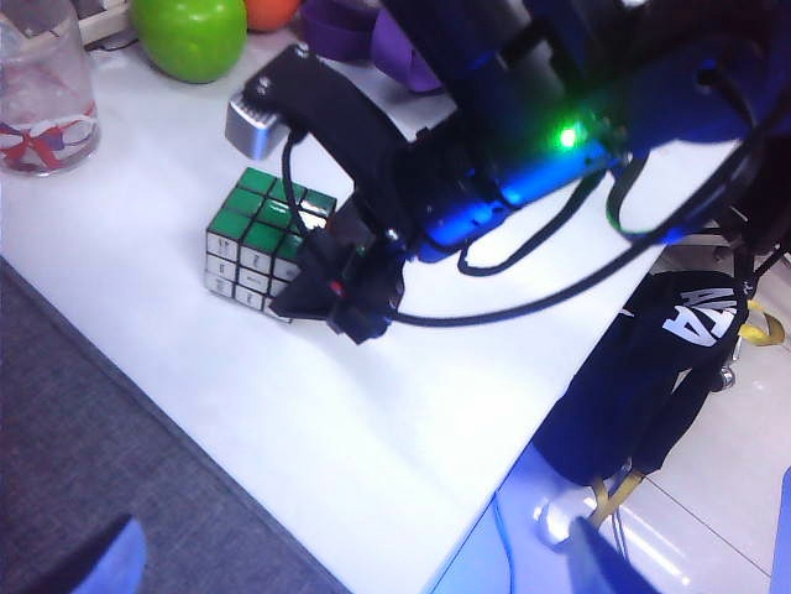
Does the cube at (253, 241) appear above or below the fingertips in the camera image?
above
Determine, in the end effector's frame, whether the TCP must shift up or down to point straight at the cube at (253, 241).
down
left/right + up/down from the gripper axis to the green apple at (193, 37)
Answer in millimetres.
143 mm left / 48 mm up
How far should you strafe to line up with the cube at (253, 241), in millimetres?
75 mm left
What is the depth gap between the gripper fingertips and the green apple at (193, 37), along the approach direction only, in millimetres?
approx. 367 mm
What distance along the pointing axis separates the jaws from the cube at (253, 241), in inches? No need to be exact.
approx. 9 in
